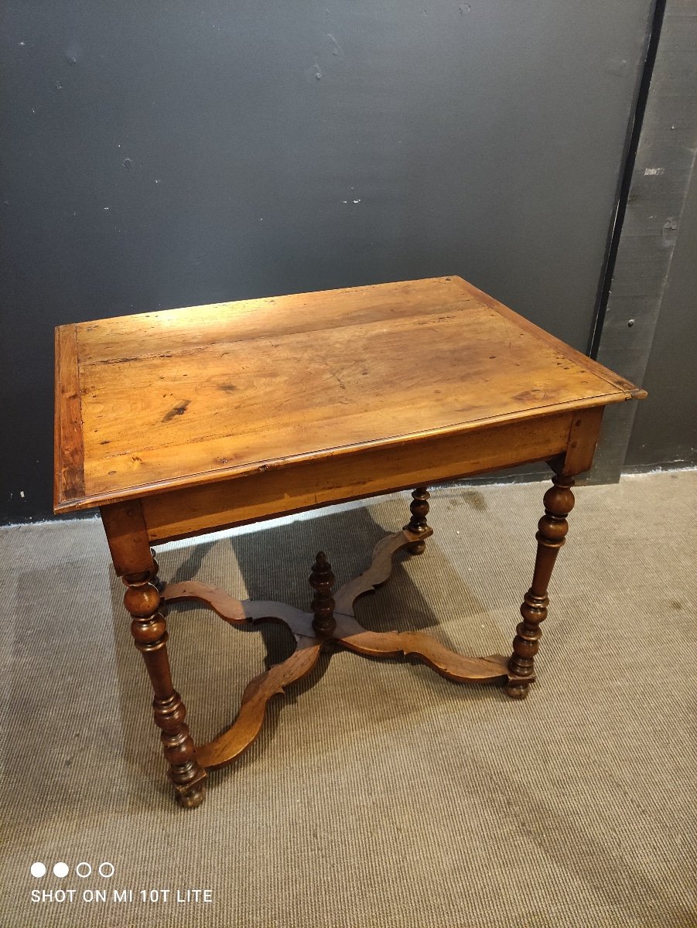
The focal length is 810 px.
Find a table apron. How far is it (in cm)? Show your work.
Pixel: (352, 477)
Edges: (144, 521), (593, 410)
Apparent size = sqrt((593 - 144)**2 + (521 - 410)**2) = 463 px
Actual size ~ 76.4 cm
Distance = focal length * actual size / apparent size = 810 * 76.4 / 463 = 133.7 cm
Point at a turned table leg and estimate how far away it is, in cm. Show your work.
Pixel: (163, 687)
Edges: (138, 574), (193, 807)
Apparent size = sqrt((193 - 138)**2 + (807 - 574)**2) = 239 px
Actual size ~ 42.7 cm
Distance = focal length * actual size / apparent size = 810 * 42.7 / 239 = 144.7 cm
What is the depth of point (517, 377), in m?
1.457
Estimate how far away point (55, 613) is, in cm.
201.3
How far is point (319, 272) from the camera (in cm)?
211.0
